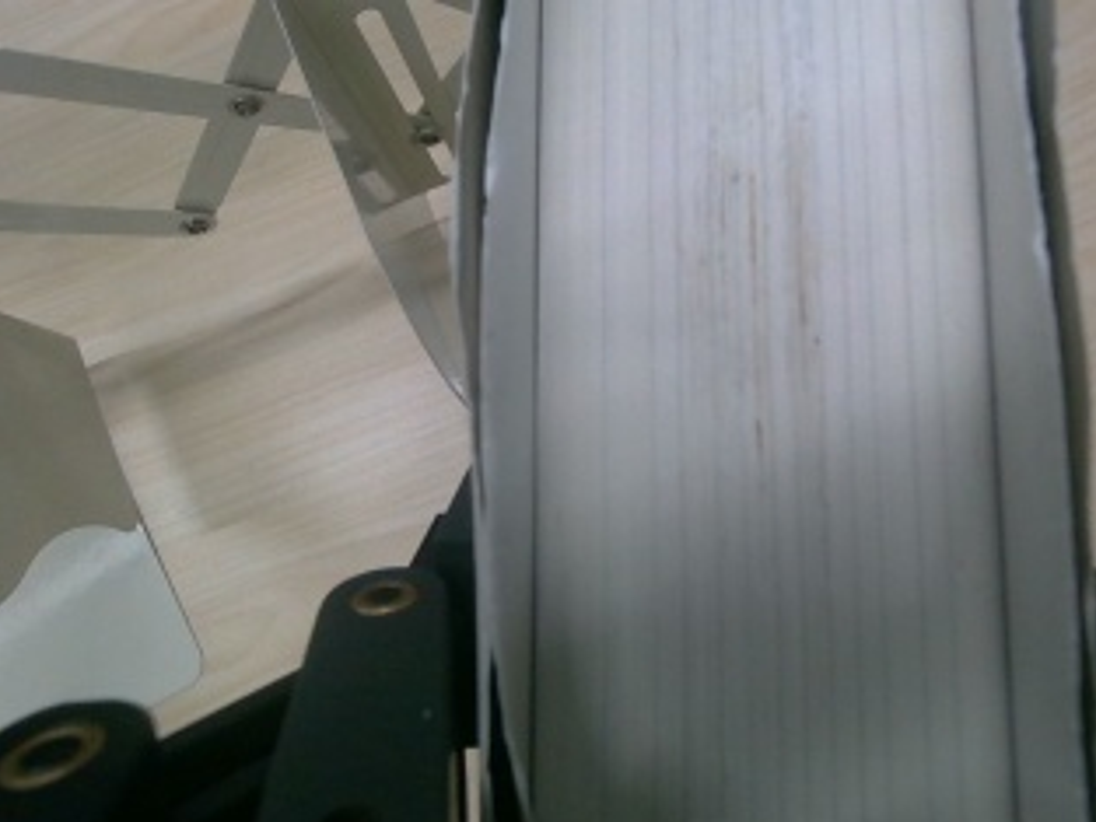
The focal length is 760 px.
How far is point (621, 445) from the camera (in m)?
0.065
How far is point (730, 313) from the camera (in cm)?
6.4
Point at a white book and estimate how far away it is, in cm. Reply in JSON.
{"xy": [779, 533], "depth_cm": 6.3}
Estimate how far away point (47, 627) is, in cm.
27.8
